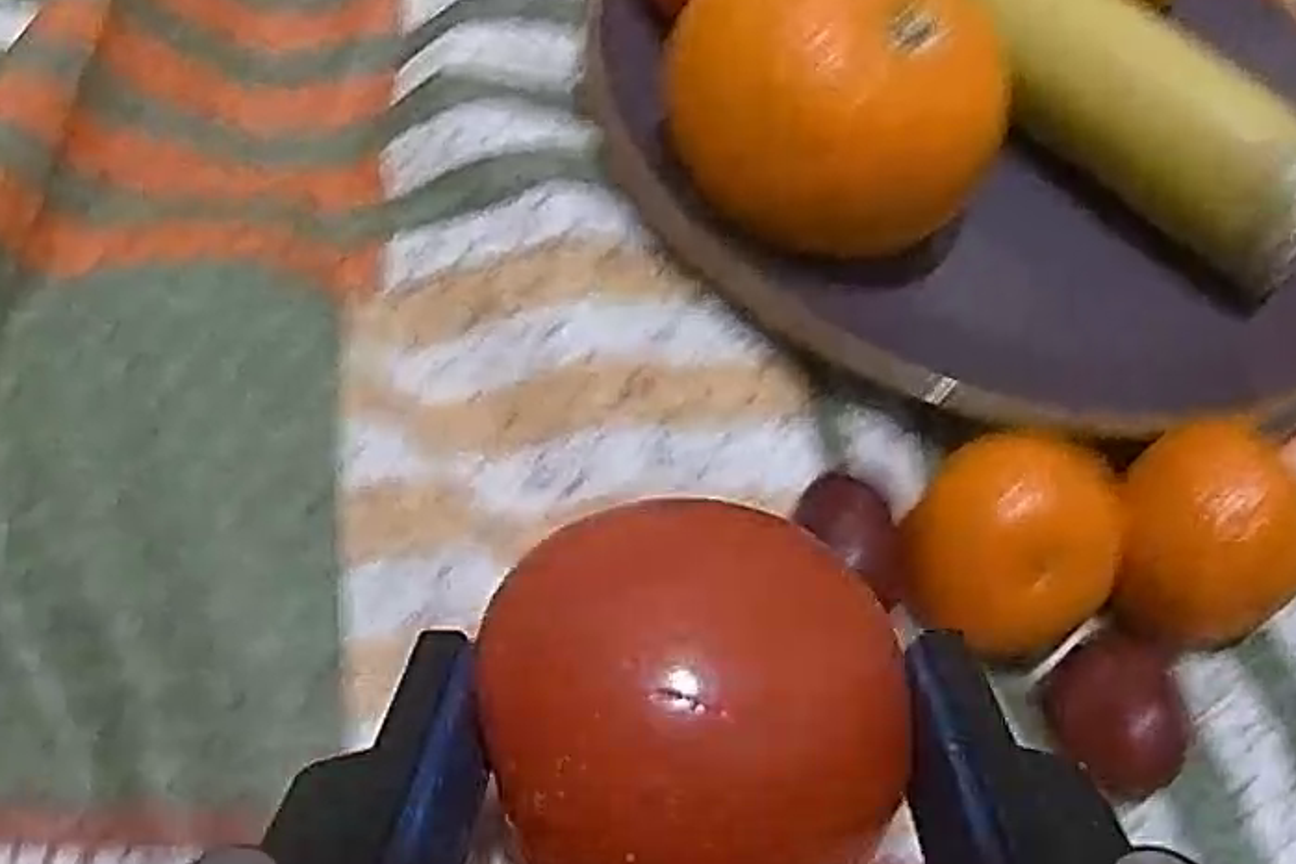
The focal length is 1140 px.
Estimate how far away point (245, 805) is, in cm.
14.5
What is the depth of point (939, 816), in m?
0.10
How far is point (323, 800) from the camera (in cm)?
8.6
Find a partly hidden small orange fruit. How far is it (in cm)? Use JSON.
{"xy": [1011, 534], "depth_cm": 16.3}
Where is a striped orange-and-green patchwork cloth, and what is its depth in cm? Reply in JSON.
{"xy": [43, 267], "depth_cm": 18.6}
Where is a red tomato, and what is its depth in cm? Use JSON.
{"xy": [692, 685], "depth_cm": 9.6}
